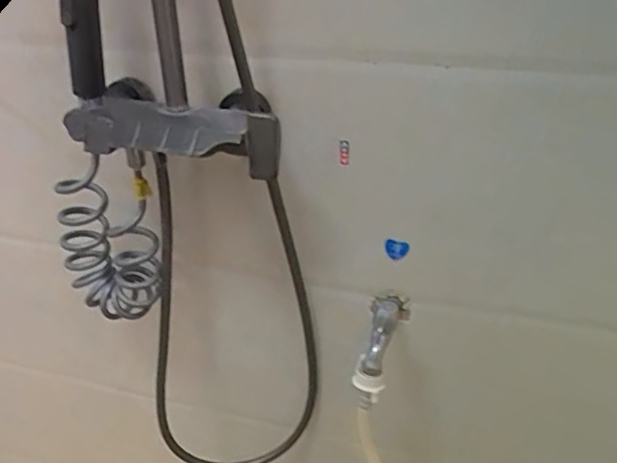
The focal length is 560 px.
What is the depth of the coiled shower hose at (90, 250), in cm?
70.7
